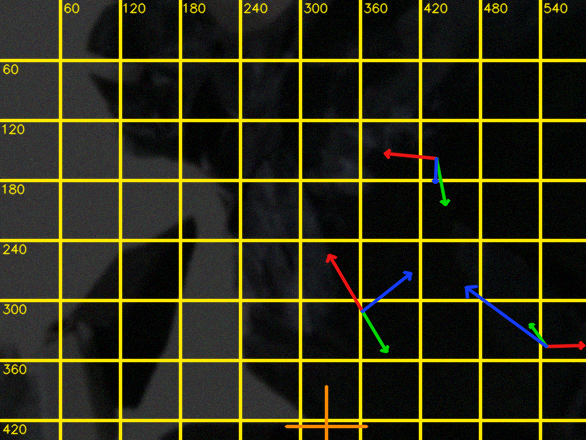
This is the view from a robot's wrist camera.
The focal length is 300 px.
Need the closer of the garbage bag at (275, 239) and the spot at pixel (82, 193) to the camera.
The garbage bag at (275, 239).
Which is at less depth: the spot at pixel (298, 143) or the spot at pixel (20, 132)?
The spot at pixel (298, 143).
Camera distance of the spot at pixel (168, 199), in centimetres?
20.4 cm.
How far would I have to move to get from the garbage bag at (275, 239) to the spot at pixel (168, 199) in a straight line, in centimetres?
9.1 cm.
